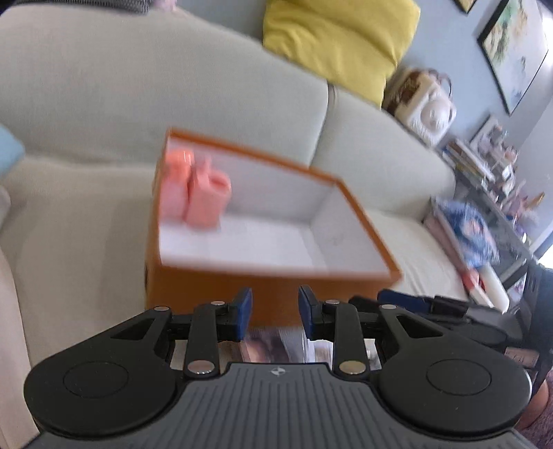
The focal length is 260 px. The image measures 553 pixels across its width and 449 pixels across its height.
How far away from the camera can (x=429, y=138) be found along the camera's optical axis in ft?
2.561

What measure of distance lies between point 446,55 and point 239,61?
33.37 inches

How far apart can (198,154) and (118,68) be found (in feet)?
0.764

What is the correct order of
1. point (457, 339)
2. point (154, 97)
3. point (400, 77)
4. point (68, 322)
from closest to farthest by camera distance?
1. point (457, 339)
2. point (68, 322)
3. point (154, 97)
4. point (400, 77)

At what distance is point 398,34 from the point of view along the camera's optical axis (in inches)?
18.88

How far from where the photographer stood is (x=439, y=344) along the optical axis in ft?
0.206

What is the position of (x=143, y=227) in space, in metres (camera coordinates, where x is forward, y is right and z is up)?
(0.310, -0.170, 0.009)

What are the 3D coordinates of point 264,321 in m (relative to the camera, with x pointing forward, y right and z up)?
(0.251, -0.009, -0.087)

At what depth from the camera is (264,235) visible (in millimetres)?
406

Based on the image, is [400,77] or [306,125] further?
[400,77]

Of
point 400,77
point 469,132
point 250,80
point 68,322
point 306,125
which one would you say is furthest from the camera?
point 469,132

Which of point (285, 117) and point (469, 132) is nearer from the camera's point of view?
point (285, 117)

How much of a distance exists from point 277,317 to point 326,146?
0.446m

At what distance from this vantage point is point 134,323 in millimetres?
79

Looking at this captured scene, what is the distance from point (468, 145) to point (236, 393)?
5.071ft

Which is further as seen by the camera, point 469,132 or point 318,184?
point 469,132

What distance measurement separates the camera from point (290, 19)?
419 mm

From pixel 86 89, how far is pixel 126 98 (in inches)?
3.05

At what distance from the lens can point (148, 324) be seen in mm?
83

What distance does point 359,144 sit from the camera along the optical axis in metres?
0.614

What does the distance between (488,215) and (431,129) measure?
28.44 inches

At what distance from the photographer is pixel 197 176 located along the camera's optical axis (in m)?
0.311

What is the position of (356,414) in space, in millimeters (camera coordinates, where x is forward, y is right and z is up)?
(44, 18, -39)
